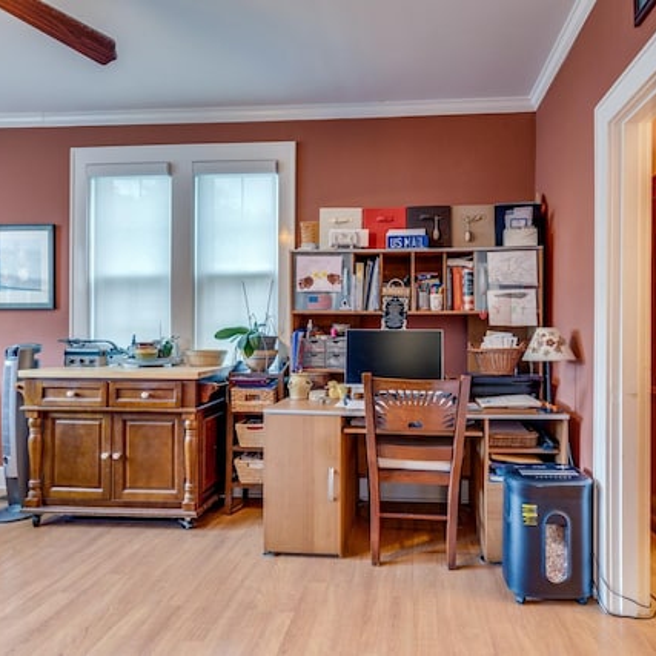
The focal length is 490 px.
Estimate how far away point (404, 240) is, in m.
3.02
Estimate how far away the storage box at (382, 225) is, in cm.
320.1
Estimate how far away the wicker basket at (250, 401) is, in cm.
298.4
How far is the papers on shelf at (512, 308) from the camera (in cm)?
287.7
